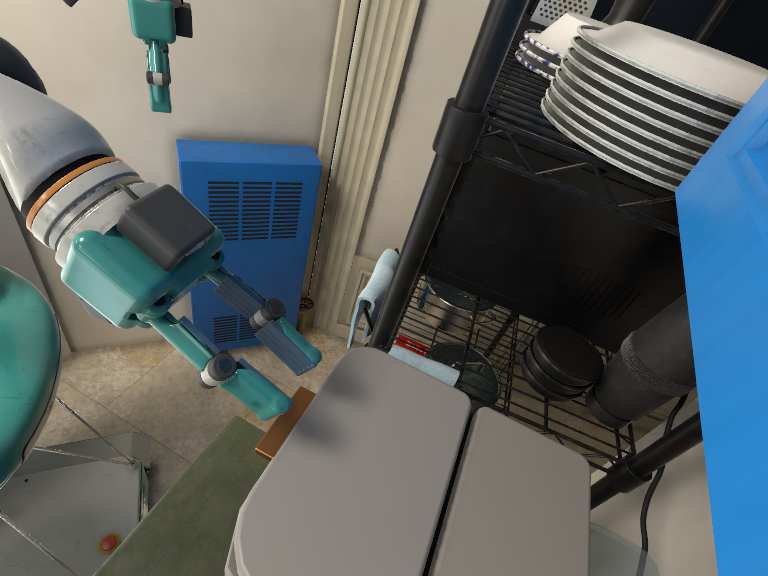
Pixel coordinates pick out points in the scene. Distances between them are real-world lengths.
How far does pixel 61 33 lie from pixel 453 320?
117.4cm

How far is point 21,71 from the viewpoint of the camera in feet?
0.724

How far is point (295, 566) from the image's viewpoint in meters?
0.243

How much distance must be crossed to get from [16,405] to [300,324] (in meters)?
1.294

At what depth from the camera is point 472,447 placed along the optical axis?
1.086 ft

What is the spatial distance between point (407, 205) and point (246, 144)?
57.1 cm

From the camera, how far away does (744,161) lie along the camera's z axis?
0.214 m

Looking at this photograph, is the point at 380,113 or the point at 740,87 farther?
the point at 380,113

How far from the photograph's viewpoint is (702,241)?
20.3 cm

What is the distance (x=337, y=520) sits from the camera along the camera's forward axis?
10.47 inches

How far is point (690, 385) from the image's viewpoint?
1.553 ft

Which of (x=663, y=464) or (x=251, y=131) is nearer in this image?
(x=663, y=464)

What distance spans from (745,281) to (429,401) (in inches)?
9.40

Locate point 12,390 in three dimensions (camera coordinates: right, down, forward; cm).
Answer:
(-53.9, 14.9, 60.5)

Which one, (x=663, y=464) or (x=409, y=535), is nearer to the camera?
(x=409, y=535)

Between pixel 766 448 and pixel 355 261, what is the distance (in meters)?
1.605

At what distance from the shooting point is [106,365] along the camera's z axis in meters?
1.593

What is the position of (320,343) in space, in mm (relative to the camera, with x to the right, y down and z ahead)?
(-292, 256, 1920)

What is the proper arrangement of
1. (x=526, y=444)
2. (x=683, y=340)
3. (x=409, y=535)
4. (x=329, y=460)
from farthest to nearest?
(x=683, y=340)
(x=526, y=444)
(x=329, y=460)
(x=409, y=535)

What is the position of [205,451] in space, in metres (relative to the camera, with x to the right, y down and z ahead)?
(-0.252, 0.231, 0.589)

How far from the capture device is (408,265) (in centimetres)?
43.2

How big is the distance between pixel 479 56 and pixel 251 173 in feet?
3.375

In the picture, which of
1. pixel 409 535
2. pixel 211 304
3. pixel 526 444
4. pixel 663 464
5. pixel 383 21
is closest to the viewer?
pixel 409 535
